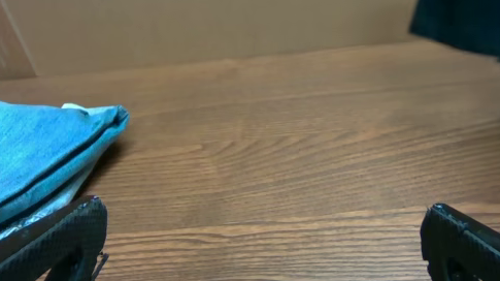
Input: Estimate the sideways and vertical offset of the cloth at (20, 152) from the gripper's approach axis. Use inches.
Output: left 9.6 inches, down 4.7 inches
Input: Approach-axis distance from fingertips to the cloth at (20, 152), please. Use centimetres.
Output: 19.7 centimetres
